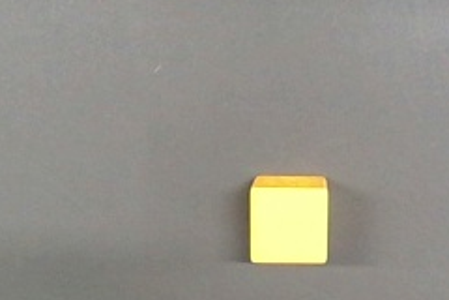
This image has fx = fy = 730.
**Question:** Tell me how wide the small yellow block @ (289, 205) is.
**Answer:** 50 millimetres

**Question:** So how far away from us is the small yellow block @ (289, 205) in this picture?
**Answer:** 468 millimetres

